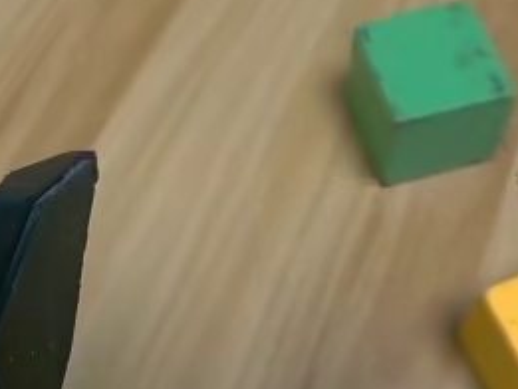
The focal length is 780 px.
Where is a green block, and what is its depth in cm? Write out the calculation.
Pixel: (429, 92)
Edges: (407, 10), (450, 169)
Size in the image = √((450 - 407)² + (169 - 10)²) = 165 px
Real size ≈ 5.3 cm
Depth = focal length × real size / size in the image = 780 × 5.3 / 165 = 25.1 cm
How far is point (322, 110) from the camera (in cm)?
27.5
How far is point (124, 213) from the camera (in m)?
0.257
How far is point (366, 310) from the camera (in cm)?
23.5
